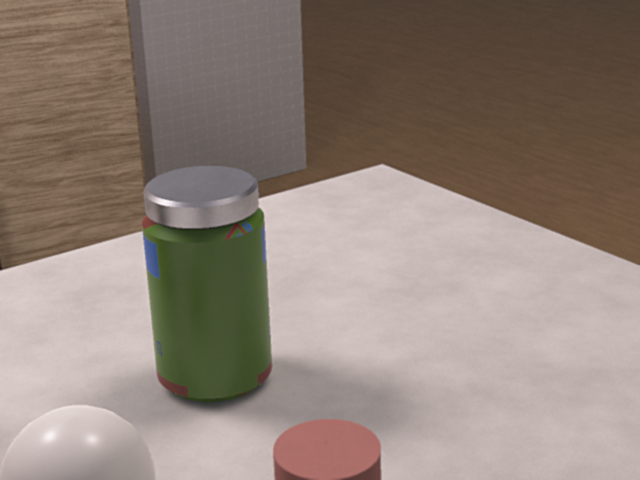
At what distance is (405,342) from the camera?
66.0cm

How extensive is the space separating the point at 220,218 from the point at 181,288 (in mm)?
43

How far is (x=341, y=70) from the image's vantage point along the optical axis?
407.3 centimetres

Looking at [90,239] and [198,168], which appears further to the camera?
[90,239]

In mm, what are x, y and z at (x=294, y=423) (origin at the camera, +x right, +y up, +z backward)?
(-13, -96, -583)

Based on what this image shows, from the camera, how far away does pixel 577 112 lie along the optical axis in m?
3.504

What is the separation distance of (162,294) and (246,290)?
0.044m

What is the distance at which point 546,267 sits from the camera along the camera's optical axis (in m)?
0.752

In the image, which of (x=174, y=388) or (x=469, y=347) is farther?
(x=469, y=347)

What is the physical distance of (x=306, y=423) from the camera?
0.320 meters

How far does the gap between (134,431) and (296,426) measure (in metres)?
0.181

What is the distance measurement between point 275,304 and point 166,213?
0.167 meters

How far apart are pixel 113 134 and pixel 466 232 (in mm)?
1077

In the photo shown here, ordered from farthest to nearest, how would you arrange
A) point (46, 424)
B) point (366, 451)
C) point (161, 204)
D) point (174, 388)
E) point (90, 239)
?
1. point (90, 239)
2. point (174, 388)
3. point (161, 204)
4. point (46, 424)
5. point (366, 451)

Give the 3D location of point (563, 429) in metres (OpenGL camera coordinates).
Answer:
(0.125, -0.097, -0.570)

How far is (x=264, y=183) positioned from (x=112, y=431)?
2.533m

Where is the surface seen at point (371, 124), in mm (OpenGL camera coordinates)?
(160, 358, -3451)

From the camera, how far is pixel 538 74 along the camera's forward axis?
3940 mm

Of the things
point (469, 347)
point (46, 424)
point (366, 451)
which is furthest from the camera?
point (469, 347)

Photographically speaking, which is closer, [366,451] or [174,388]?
[366,451]

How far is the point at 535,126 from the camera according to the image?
3.383 metres

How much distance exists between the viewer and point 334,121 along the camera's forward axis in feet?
11.457

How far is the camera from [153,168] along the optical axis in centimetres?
280.1
